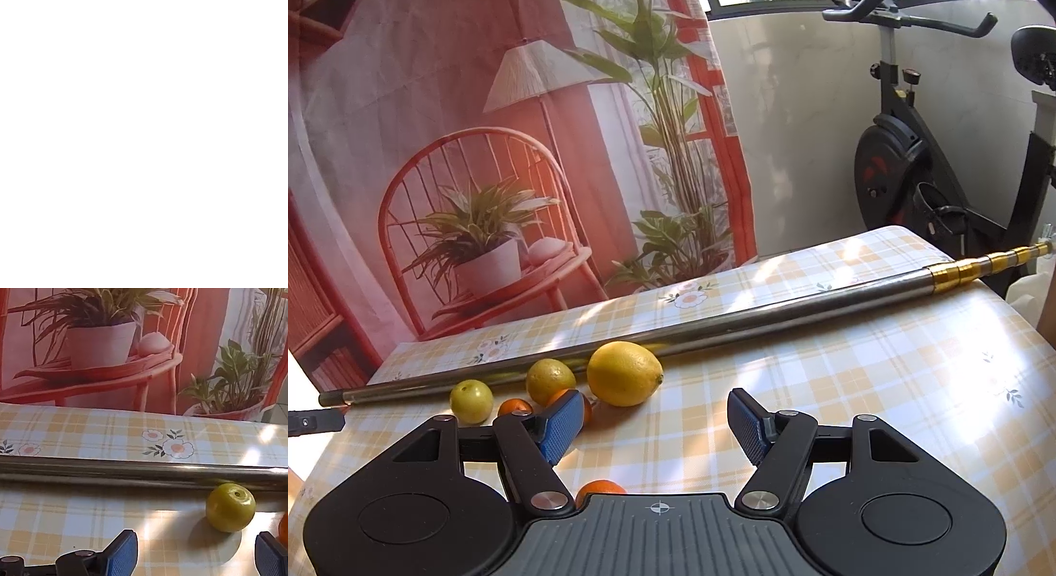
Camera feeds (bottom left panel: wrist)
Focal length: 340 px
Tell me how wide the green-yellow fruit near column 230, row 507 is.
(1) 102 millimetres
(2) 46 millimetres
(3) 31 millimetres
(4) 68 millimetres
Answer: (2)
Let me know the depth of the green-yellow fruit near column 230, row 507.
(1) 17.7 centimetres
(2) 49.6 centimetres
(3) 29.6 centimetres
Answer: (3)
